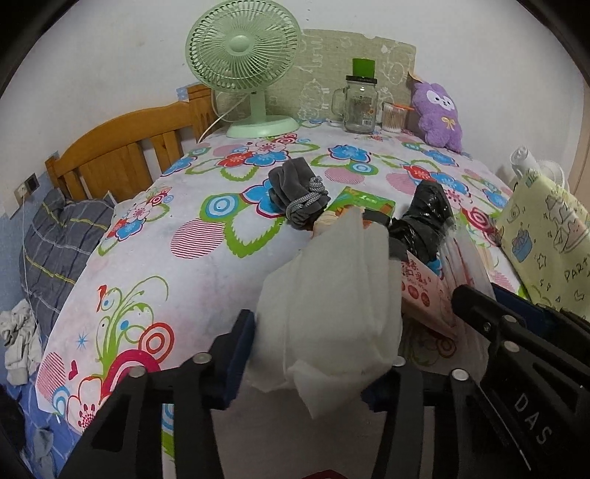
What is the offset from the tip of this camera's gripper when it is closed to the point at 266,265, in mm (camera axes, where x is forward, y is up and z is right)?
(46, 29, -24)

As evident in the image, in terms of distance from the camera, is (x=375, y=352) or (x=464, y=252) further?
(x=464, y=252)

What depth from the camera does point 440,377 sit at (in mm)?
66

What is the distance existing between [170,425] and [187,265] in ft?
0.420

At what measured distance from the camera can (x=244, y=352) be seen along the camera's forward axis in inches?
3.38

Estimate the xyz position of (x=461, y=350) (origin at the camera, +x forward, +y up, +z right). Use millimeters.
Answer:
(116, -64, 113)

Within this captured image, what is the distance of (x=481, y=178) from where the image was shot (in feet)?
1.073

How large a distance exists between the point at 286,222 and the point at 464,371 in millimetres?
185

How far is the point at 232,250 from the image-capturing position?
18.8 centimetres

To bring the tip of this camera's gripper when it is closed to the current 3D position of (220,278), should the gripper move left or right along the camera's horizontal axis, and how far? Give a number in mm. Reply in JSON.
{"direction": "left", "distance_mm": 59}

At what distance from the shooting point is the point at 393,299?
0.263 feet

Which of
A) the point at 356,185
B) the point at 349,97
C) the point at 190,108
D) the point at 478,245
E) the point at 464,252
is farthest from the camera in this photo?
the point at 190,108

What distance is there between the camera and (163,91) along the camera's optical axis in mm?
453

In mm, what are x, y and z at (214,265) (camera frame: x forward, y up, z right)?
(177, -7, -68)

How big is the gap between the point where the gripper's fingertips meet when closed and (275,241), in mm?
83

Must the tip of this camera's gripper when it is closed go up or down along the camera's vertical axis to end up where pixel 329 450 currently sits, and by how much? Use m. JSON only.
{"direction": "down", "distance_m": 0.065}

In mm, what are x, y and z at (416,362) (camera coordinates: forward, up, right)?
(116, -65, 74)

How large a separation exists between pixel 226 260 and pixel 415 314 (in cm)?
14.4

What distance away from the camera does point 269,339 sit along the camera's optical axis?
8.9 centimetres

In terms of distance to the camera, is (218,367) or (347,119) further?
(347,119)

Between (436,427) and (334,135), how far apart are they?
498 millimetres

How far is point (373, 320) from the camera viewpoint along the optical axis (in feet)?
0.225

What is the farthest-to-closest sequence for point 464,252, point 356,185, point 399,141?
1. point 399,141
2. point 356,185
3. point 464,252

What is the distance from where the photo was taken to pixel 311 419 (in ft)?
0.323

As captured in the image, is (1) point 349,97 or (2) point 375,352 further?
(1) point 349,97

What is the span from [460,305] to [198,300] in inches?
6.78

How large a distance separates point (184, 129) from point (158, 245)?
1.826 ft
